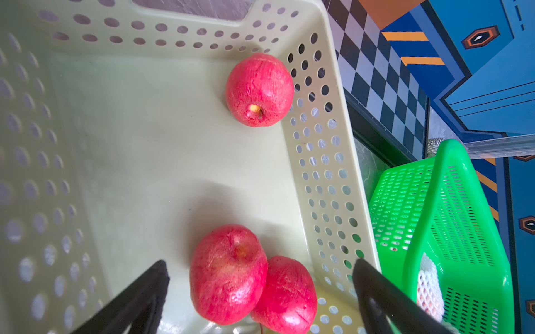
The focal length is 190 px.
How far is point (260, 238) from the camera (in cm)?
20.0
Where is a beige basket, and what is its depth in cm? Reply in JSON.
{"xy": [132, 165], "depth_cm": 14.8}
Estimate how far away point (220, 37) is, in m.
0.161
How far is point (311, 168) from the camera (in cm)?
20.3
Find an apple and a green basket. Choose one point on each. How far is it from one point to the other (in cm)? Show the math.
Apple: at (259, 93), depth ≈ 15.2 cm
Green basket: at (430, 211), depth ≈ 19.6 cm
Offset in the image plane ≈ 20.5 cm
Depth offset = 19.6 - 15.2 = 4.4 cm
Total distance = sqrt(offset in the image plane^2 + depth offset^2) = sqrt(20.5^2 + 4.4^2) = 21.0 cm
